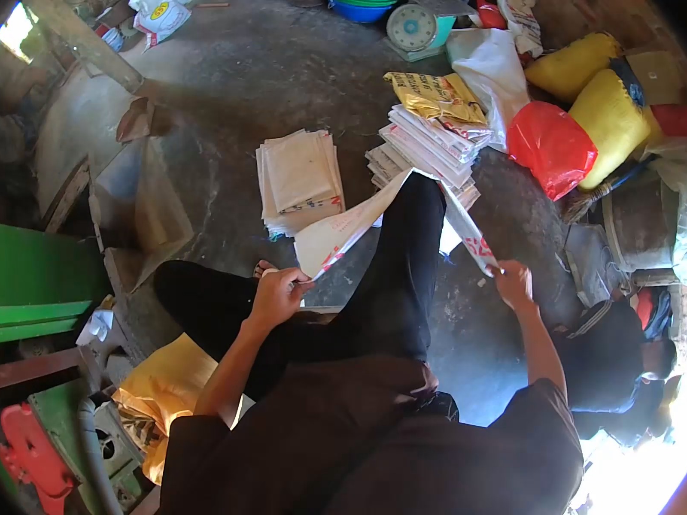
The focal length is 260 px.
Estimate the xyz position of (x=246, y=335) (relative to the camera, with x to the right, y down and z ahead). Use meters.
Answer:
(-0.169, 0.137, 0.424)

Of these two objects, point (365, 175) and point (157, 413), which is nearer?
point (157, 413)

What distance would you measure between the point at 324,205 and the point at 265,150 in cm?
32.9

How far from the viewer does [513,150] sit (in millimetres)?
986

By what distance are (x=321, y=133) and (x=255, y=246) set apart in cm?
49.5

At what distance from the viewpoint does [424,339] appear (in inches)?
19.15

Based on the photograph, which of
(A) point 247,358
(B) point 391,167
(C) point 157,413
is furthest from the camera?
(B) point 391,167

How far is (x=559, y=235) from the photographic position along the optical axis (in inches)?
41.09

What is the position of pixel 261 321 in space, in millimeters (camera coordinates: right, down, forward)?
(-142, 111, 434)

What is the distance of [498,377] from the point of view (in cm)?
96.0

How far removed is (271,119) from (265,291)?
34.35 inches

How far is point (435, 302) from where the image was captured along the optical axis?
983mm

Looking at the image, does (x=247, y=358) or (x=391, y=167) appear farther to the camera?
(x=391, y=167)

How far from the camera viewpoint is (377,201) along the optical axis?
1.680 feet

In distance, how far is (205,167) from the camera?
1.006m

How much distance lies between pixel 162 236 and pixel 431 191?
46.49 inches

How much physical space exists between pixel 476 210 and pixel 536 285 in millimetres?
486

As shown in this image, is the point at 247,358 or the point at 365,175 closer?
the point at 247,358

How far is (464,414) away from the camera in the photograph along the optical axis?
964 millimetres

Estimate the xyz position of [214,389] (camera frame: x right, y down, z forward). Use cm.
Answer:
(-21.8, 22.5, 36.8)

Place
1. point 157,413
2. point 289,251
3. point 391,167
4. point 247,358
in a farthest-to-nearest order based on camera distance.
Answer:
1. point 289,251
2. point 391,167
3. point 157,413
4. point 247,358

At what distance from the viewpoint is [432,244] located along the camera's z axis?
1.665ft

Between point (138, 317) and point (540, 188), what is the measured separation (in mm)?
2065
